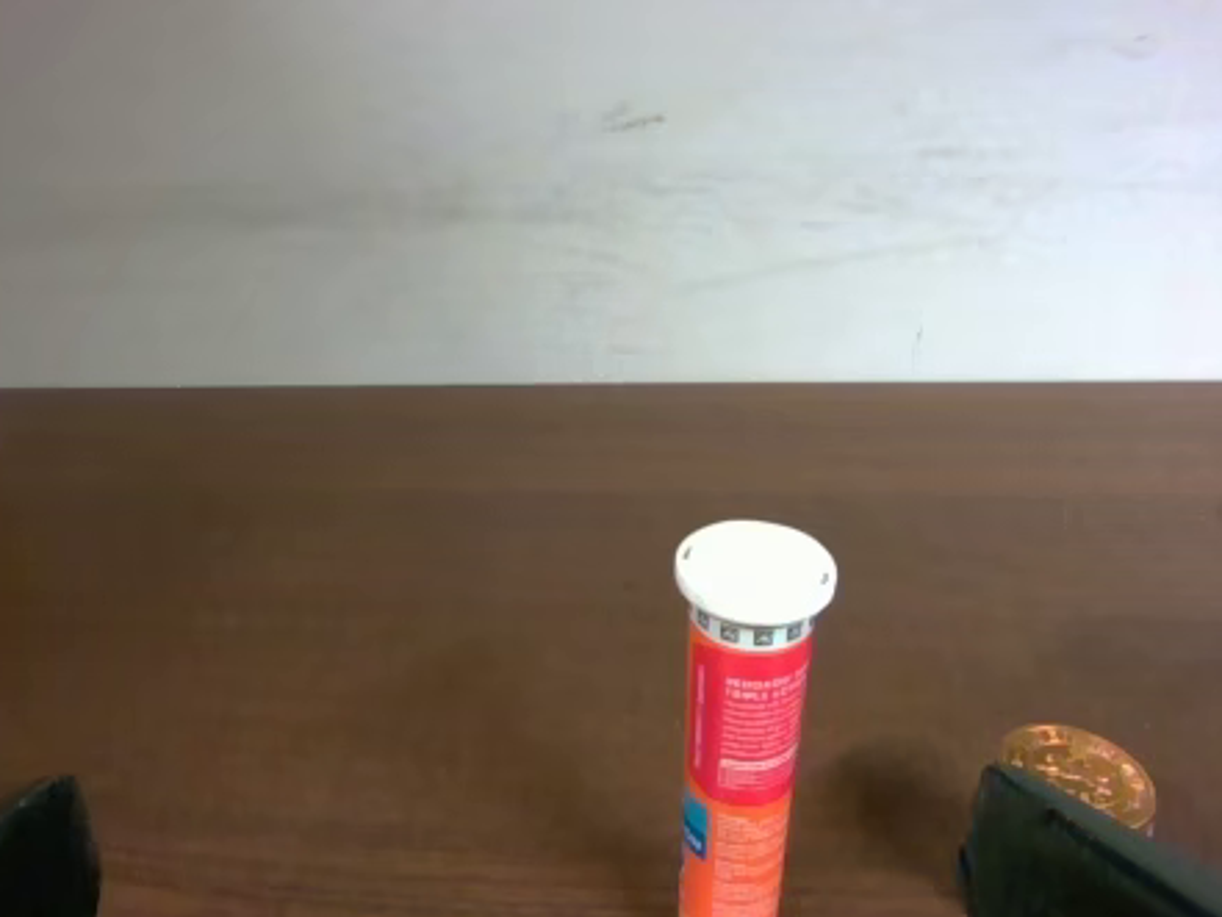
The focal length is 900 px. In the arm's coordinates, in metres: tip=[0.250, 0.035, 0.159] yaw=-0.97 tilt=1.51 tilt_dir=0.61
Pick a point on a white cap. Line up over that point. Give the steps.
White cap: at (752, 569)
Spot straight below the gripper: below the image
Offset right in the image ~ 0.043 m
Offset up in the image ~ 0.091 m
Image right, in the arm's axes = (cos(yaw), sin(yaw)) = (cos(-0.97), sin(-0.97)) = (0.565, -0.825)
Image up, in the arm's axes = (-sin(yaw), cos(yaw)) = (0.825, 0.565)
Move = offset right * image right + offset up * image up = 0.043 * (0.565, -0.825) + 0.091 * (0.825, 0.565) = (0.099, 0.016) m
New position = tip + move = (0.250, 0.035) + (0.099, 0.016) = (0.349, 0.051) m
Distance to move = sqrt(0.099**2 + 0.016**2) = 0.100 m
Lined up before moving (within 0.02 m)? 0.100 >= 0.02, so no
